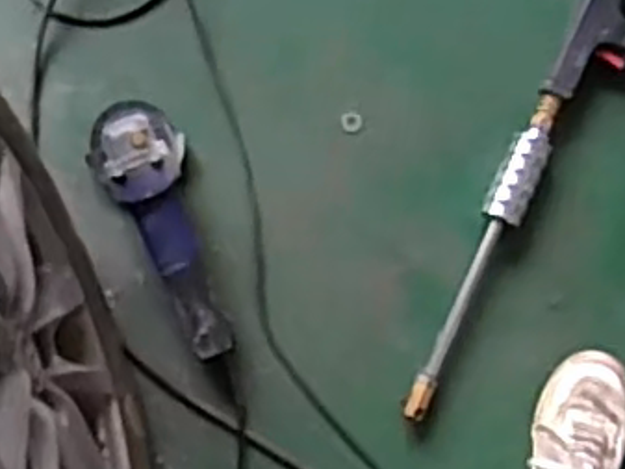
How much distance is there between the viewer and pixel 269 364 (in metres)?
1.27

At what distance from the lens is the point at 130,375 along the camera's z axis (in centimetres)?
124.3

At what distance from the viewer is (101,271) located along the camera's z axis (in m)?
1.29

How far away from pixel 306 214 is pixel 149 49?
0.871ft

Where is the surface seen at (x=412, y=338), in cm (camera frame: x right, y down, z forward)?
(11.4, 11.8, 127.2)

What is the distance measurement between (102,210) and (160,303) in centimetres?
12.7

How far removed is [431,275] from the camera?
1284mm

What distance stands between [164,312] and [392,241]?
271 millimetres

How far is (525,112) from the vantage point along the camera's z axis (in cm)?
129.1

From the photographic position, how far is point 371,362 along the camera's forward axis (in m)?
1.27

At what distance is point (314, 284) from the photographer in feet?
4.21

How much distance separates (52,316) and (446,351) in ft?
1.47

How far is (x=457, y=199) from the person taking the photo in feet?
4.24

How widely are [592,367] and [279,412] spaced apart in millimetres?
354

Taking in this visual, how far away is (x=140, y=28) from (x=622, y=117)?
1.868 ft

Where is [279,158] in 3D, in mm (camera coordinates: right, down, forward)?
(-38, -86, 1301)

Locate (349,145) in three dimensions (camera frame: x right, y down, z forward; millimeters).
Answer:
(43, -101, 1301)

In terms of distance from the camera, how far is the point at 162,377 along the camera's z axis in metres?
1.26
